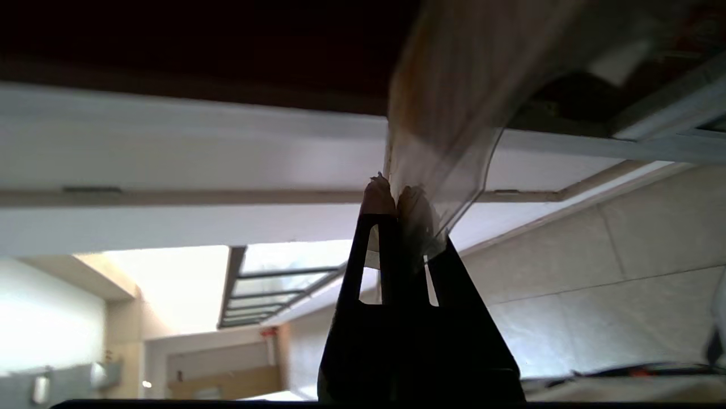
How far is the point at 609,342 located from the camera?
1.411 meters

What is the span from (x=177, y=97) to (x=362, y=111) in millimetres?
121

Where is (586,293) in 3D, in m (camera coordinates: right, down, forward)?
(0.913, 0.356, 1.484)

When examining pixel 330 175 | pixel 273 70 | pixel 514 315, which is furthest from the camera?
pixel 514 315

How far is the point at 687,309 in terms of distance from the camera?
115.0 centimetres

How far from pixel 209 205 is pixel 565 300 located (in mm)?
1494

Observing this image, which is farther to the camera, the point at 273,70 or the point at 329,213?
the point at 329,213

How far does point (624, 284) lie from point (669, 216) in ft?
0.972

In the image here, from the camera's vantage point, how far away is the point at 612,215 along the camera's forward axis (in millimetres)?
1355

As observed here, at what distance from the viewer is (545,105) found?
0.344m

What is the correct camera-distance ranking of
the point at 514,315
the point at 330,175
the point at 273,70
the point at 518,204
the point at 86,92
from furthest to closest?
the point at 514,315
the point at 518,204
the point at 330,175
the point at 273,70
the point at 86,92

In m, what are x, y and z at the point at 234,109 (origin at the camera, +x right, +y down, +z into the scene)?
(-0.083, -0.062, 0.234)

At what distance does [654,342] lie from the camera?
125.4 cm

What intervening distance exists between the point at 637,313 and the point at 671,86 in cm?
128.4

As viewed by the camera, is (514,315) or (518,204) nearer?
(518,204)

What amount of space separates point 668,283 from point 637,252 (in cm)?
13.5

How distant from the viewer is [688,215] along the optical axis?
113.9 centimetres

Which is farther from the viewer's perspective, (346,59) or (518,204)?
(518,204)

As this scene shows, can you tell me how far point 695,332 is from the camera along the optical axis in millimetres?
1142

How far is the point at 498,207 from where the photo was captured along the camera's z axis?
1228mm

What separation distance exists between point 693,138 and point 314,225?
0.931 metres

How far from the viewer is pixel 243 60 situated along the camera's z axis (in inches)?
11.40

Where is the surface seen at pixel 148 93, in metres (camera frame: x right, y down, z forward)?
(-0.128, -0.067, 0.216)
